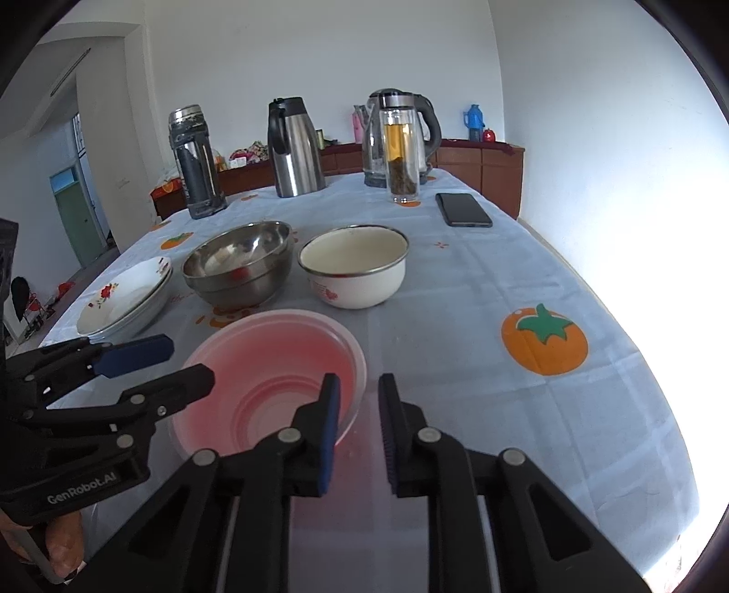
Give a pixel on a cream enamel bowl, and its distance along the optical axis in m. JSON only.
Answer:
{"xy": [353, 262], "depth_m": 0.296}

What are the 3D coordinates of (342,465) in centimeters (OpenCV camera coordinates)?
(-0.8, 8.9, 14.6)

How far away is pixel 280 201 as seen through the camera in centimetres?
62.4

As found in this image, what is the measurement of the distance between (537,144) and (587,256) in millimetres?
991

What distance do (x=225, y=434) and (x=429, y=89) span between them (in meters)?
2.82

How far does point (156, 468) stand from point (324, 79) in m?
2.84

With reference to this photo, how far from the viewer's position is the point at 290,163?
0.59 metres

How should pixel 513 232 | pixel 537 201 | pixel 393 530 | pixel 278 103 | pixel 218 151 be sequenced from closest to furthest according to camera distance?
pixel 393 530
pixel 513 232
pixel 278 103
pixel 537 201
pixel 218 151

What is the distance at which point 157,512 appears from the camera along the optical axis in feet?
0.13

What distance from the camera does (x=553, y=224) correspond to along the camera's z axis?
164.1cm

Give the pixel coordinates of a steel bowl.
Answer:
(237,260)

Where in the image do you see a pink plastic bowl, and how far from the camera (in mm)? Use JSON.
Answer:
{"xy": [274, 365], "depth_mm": 186}

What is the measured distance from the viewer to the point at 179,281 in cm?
36.3

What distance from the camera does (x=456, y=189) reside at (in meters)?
0.56

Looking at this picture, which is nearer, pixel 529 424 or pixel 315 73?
pixel 529 424

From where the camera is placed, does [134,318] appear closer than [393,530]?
No

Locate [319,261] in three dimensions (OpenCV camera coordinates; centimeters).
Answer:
(-3.7, -5.1, 27.7)

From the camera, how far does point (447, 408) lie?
167 millimetres

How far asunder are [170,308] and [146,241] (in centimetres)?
52.8

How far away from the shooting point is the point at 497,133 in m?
2.05
